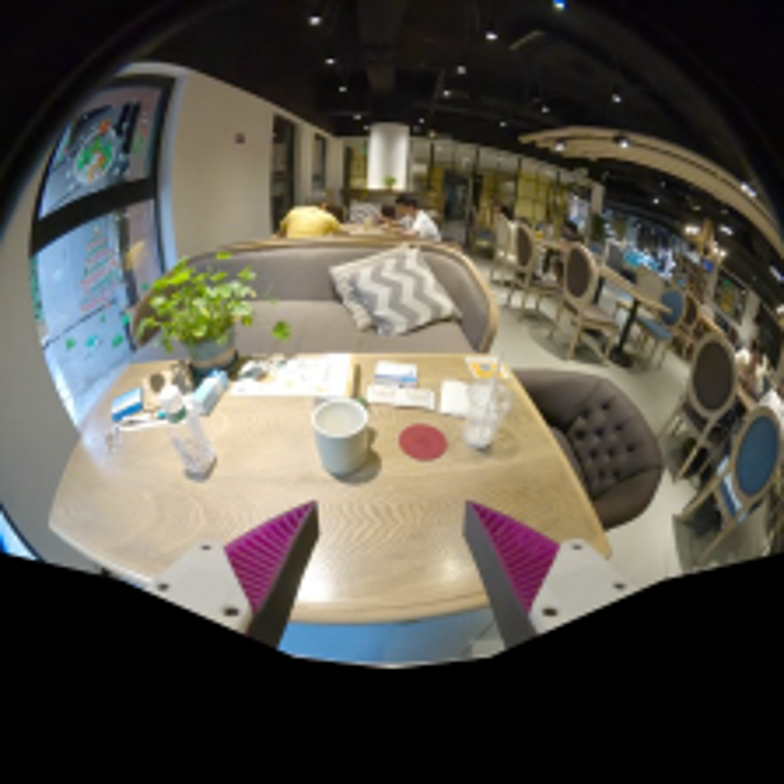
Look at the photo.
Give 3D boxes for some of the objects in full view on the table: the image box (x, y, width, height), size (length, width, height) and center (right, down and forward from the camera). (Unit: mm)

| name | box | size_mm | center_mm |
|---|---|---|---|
| white mug | [312, 399, 56, 77] | [89, 85, 97] | [-84, 76, 489] |

